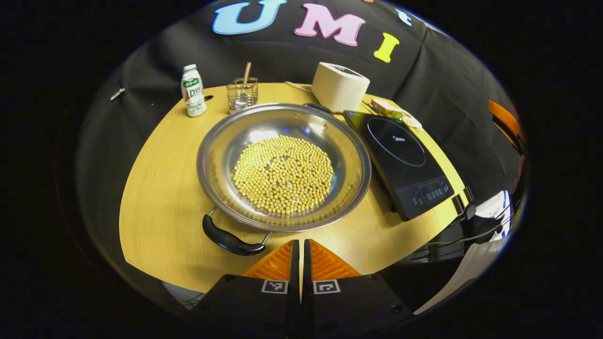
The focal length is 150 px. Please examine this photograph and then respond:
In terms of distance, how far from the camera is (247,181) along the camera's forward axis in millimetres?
242

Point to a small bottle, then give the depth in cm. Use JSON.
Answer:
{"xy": [193, 90], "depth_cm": 27.2}

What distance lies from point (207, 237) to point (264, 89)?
23.65 inches

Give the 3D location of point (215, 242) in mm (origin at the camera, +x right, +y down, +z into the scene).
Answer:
(-88, 78, 117)

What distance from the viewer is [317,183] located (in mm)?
263

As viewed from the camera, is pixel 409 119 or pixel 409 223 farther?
pixel 409 119

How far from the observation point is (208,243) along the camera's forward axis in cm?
17.4

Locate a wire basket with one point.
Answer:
(242, 93)

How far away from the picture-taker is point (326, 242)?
214 millimetres

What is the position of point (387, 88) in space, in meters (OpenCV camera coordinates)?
(0.585, -0.681, 0.805)

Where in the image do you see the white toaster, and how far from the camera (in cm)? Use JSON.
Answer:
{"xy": [340, 86], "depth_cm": 36.2}

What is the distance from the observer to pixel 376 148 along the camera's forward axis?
0.300m

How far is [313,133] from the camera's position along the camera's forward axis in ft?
1.022

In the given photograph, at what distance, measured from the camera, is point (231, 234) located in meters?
0.130

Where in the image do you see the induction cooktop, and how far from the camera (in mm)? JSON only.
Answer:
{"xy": [400, 162], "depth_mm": 284}

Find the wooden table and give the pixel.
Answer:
(160, 188)

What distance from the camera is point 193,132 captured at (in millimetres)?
311

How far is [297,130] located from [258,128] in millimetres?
83

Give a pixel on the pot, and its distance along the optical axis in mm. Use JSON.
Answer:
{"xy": [284, 165], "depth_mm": 275}

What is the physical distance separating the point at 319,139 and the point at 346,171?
100 mm

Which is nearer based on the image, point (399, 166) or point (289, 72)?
point (399, 166)

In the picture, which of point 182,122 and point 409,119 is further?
point 409,119

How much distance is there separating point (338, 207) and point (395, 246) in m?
0.161
